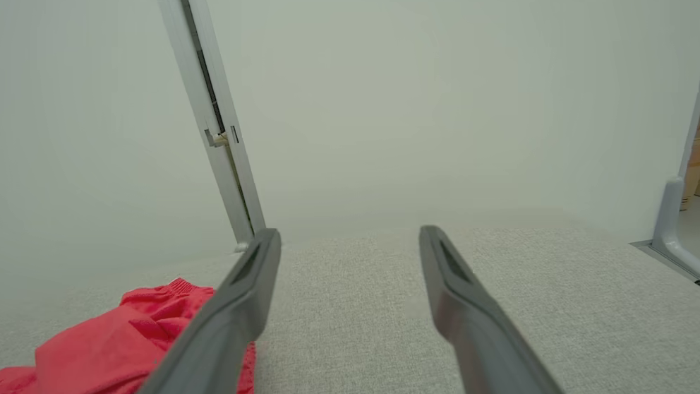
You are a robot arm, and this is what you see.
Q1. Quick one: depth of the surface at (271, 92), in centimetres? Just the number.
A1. 68.0

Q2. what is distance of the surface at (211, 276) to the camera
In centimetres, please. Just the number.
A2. 42.6

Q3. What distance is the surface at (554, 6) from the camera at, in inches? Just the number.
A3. 26.1

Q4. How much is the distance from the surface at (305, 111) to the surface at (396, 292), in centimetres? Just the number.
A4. 46.0

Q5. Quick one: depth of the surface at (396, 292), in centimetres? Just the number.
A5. 34.6

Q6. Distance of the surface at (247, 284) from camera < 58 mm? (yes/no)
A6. No

